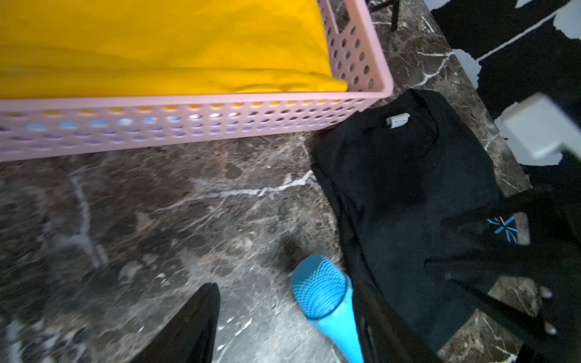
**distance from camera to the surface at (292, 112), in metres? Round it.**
Maybe 0.18 metres.

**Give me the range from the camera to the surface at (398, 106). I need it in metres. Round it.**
0.30 metres or so.

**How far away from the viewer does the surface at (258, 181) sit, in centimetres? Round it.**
It's roughly 21 centimetres from the lens.

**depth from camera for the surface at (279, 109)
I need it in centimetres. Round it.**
Looks like 17 centimetres.

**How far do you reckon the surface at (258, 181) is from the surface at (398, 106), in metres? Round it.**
It's about 0.24 metres.

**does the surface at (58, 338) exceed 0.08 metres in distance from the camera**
yes

